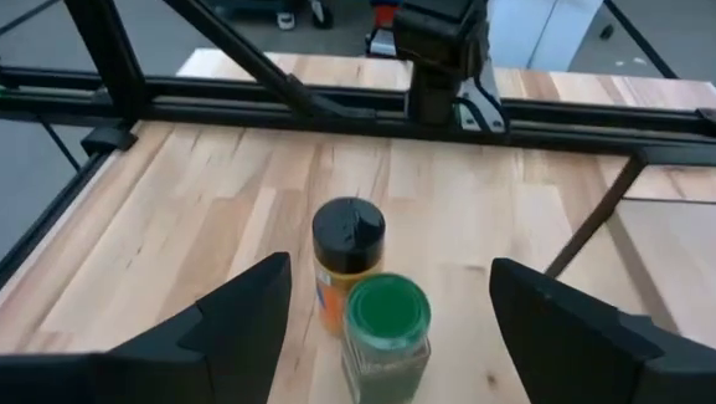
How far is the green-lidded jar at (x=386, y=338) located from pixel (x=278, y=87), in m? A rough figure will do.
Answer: 0.33 m
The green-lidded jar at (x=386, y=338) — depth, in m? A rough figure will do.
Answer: 0.20 m
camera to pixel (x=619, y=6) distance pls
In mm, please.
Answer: 2608 mm
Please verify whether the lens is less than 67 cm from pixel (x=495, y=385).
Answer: Yes
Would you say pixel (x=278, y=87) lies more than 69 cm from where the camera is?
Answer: No
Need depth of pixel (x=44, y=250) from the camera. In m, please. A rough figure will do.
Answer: 0.36 m
